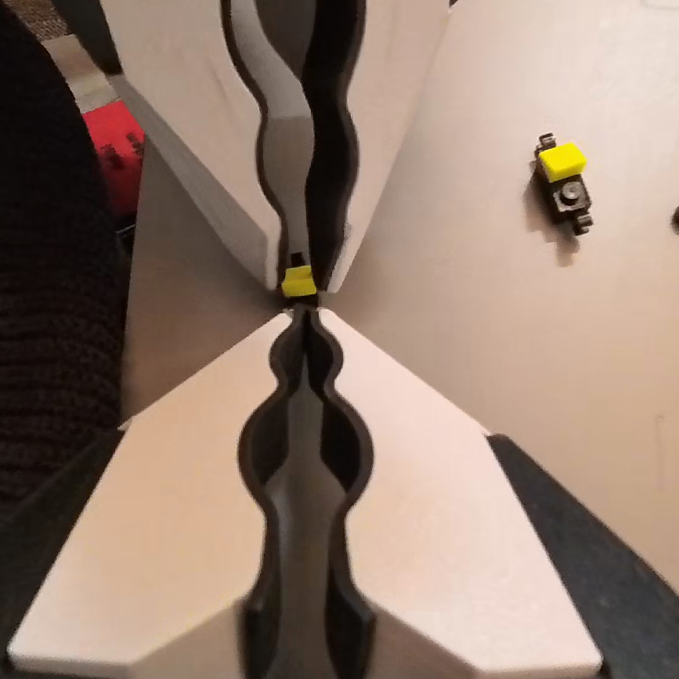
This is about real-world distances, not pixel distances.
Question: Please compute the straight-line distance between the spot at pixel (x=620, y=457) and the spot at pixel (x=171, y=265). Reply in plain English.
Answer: Close to 12 cm.

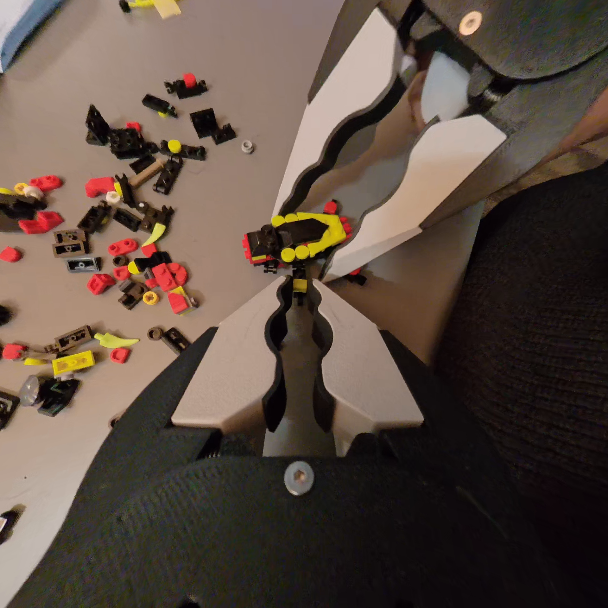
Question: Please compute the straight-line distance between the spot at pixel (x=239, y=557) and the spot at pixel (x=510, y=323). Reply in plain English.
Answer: Close to 17 cm.

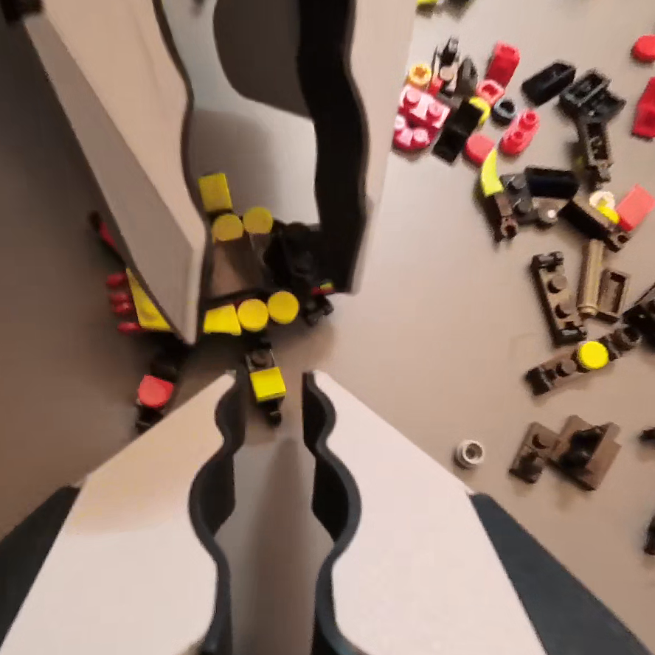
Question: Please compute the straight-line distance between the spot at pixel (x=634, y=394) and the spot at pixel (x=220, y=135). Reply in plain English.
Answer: Close to 15 cm.

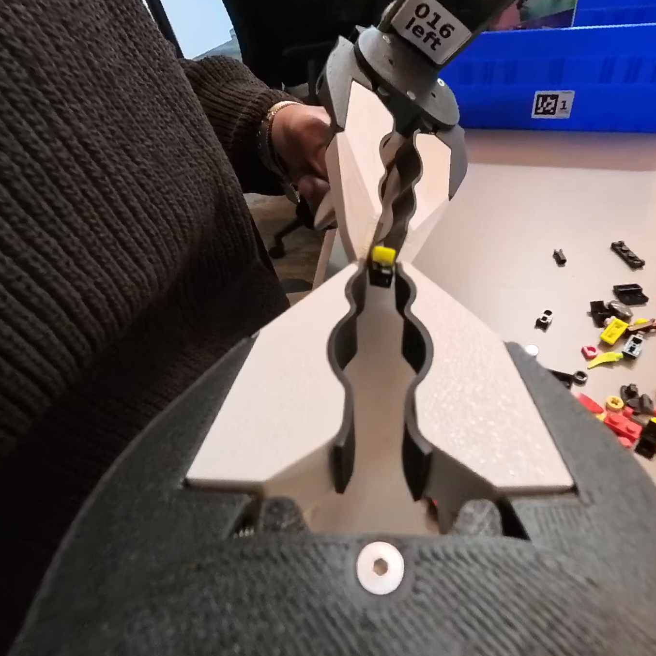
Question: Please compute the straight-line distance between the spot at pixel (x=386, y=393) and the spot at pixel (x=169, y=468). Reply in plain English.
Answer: Close to 18 cm.

